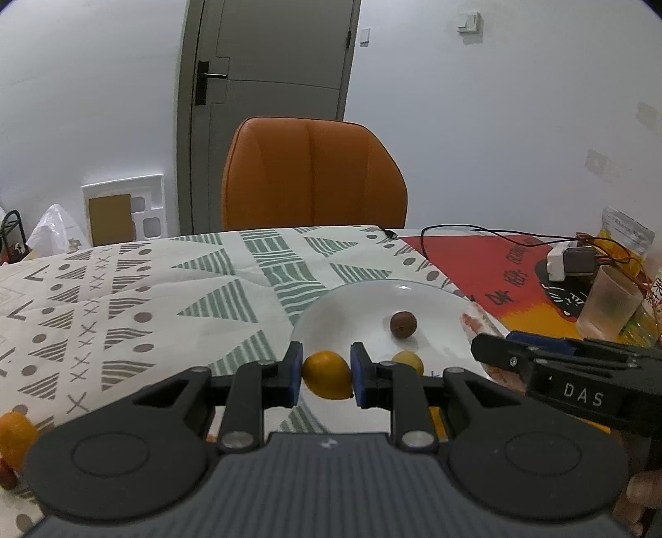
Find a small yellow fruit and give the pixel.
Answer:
[408,361]

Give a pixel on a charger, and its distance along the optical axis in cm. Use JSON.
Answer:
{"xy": [569, 259], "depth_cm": 43.2}

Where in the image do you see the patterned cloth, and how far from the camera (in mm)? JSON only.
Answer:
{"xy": [124, 290], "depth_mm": 284}

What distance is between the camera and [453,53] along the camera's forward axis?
0.809 metres

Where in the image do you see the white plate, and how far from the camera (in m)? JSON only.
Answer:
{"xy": [360, 306], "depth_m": 0.283}

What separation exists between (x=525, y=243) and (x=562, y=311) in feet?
0.874

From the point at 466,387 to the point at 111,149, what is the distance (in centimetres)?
167.8

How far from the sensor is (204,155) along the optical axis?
138.8 cm

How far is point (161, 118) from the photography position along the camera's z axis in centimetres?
119.2

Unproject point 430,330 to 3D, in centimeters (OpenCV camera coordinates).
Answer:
(10.0, 5.2, 28.7)

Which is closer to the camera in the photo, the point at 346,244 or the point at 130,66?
the point at 346,244

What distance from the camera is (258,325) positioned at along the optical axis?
0.275 meters

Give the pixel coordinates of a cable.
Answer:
[485, 229]

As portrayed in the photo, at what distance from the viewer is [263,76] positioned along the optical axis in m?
1.285

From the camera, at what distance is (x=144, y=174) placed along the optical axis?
129.4cm

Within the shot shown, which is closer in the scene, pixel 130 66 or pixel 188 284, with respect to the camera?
pixel 188 284

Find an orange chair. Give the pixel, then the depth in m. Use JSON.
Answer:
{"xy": [313, 174], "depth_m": 0.723}

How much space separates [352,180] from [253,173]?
0.270 m

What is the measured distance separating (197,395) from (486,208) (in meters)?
0.989

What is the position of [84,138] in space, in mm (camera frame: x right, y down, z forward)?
(-1206, -683, 1040)

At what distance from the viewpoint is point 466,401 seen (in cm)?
7.3

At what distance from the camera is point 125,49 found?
90.5 centimetres

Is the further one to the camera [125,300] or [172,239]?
[172,239]
